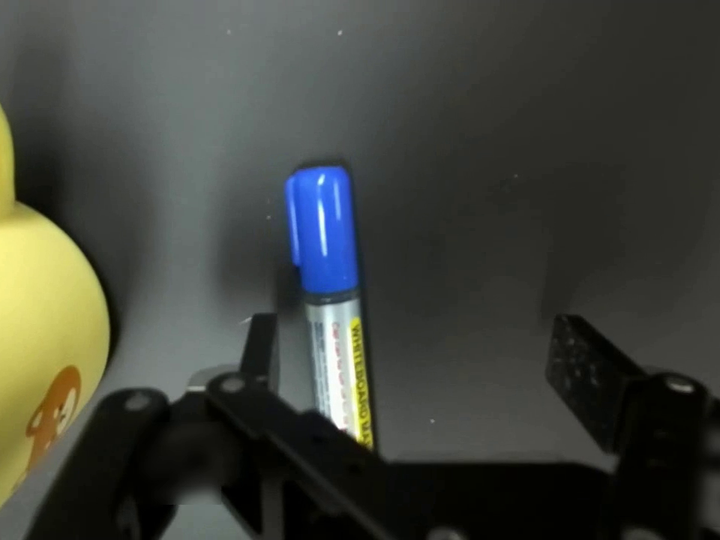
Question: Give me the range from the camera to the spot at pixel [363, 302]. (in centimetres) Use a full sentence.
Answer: The spot at pixel [363, 302] lies at roughly 18.3 cm from the camera.

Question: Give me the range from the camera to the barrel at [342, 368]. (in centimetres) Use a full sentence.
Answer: The barrel at [342, 368] lies at roughly 17.1 cm from the camera.

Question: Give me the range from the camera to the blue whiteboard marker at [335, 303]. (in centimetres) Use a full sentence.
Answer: The blue whiteboard marker at [335, 303] lies at roughly 16.7 cm from the camera.

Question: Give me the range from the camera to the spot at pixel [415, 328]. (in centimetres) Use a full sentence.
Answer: The spot at pixel [415, 328] lies at roughly 18.6 cm from the camera.

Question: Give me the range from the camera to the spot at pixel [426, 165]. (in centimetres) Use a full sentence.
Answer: The spot at pixel [426, 165] lies at roughly 17.3 cm from the camera.

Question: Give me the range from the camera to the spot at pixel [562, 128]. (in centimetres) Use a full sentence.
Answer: The spot at pixel [562, 128] lies at roughly 17.3 cm from the camera.

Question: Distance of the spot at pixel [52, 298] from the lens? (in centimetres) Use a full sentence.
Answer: As far as I can tell, the spot at pixel [52, 298] is 14.2 cm from the camera.

